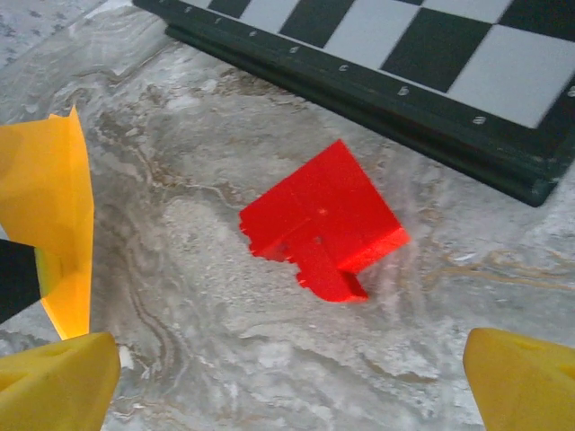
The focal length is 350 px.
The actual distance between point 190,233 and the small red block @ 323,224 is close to thirteen centimetres.
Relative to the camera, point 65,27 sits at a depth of forty-six centimetres.
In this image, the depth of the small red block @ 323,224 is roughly nineteen centimetres.
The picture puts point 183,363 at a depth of twenty-five centimetres.
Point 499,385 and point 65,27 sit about fifty-nine centimetres from each other.
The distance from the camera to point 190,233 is twenty-seven centimetres.
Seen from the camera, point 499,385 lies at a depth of eight centimetres.
